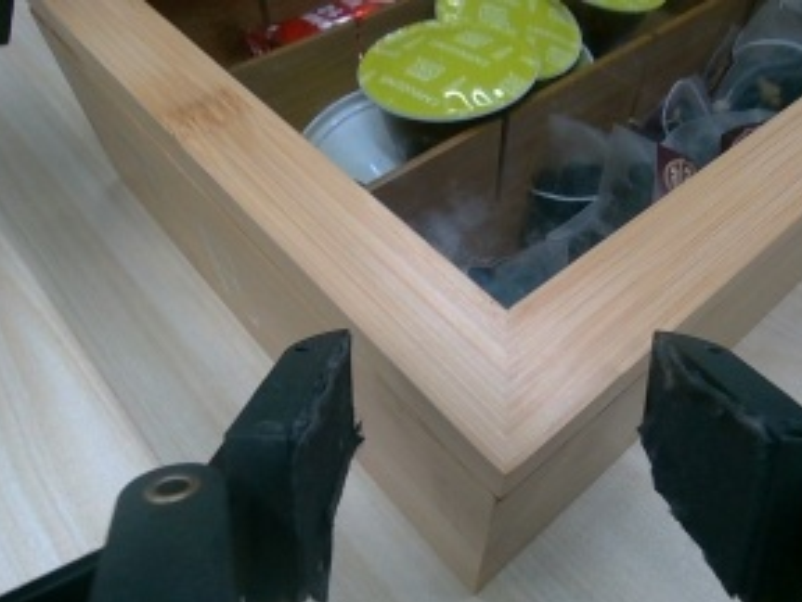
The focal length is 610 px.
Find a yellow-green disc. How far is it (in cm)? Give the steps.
Position in the image: (441, 71)
Opposite edges: (360, 72), (536, 72)
Size in the image = 536 - 360 = 176 px
Actual size ≈ 5.2 cm
Distance = focal length * actual size / size in the image = 610 * 5.2 / 176 = 18.0 cm
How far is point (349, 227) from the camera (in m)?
0.128
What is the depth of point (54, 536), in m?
0.175
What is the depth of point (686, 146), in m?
0.193
